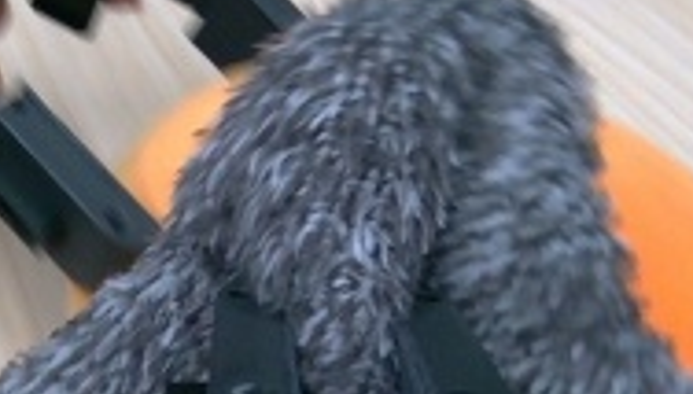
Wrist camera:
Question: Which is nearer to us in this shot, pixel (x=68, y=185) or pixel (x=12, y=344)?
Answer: pixel (x=68, y=185)

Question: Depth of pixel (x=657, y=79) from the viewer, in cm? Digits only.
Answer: 34.7

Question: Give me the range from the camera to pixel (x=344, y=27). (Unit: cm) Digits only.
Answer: 10.4

